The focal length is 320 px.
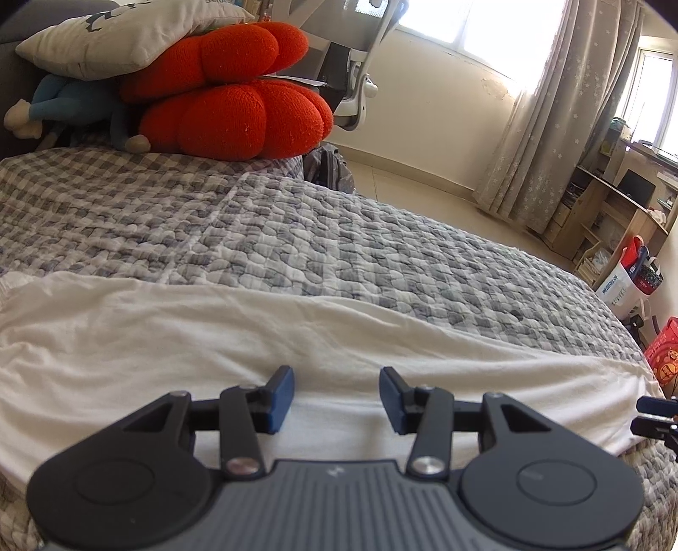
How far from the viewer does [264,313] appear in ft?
0.59

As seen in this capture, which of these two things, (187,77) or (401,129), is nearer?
(187,77)

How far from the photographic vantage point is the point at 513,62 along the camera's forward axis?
1534mm

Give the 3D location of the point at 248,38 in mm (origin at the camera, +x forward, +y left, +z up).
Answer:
(352, 132, 402)

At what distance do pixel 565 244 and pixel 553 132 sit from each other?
0.88 metres

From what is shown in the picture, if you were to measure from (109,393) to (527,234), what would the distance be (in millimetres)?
2602

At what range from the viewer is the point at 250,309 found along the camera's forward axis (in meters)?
0.18

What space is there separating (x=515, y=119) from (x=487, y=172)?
465 mm

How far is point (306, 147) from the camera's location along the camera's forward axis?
475mm

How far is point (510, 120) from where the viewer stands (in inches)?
66.34

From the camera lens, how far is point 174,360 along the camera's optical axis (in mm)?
147

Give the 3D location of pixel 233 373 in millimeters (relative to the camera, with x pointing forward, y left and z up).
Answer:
(153, 51, -38)

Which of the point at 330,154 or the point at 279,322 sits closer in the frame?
the point at 279,322

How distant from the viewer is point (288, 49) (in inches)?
16.76

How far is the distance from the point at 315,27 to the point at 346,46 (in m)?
0.14

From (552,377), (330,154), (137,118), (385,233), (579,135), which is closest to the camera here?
(552,377)

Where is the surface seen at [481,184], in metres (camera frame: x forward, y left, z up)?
(2.034, -1.076, 0.833)

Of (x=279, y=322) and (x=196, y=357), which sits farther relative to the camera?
(x=279, y=322)

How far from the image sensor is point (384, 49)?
1633 mm

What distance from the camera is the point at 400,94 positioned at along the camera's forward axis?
182.3 cm

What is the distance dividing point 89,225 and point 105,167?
0.543ft

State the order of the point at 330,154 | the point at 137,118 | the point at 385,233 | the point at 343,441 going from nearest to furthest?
the point at 343,441, the point at 385,233, the point at 137,118, the point at 330,154

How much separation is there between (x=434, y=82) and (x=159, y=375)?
92.71 inches
